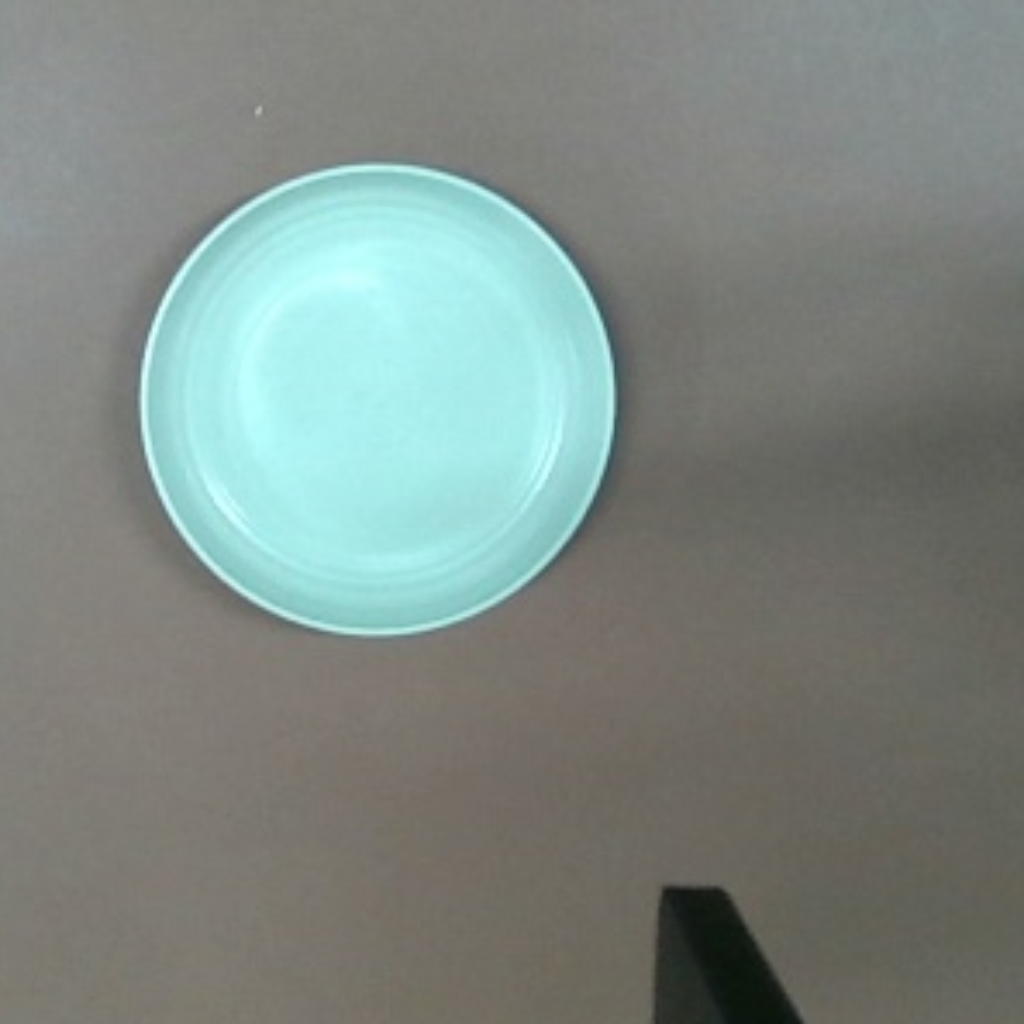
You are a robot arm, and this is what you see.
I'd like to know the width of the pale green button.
0.186 m.
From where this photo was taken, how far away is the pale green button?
0.543 m.
